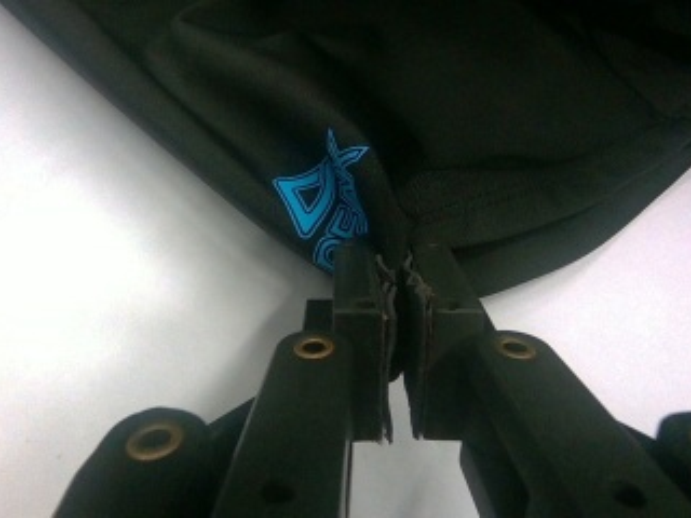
Checking: how far is point (605, 74) from my camera right now?
a. 18 cm
b. 9 cm
c. 5 cm
-> a.
From point (629, 378), how far is point (346, 152)?
a. 15 cm
b. 10 cm
-> b.
Depth reading at point (186, 173)?
a. 15 cm
b. 8 cm
-> a.
Depth to point (152, 115), please.
a. 15 cm
b. 2 cm
c. 3 cm
d. 7 cm
-> a.
between point (407, 139) and point (346, 152) which is further from camera
a. point (346, 152)
b. point (407, 139)
-> b.
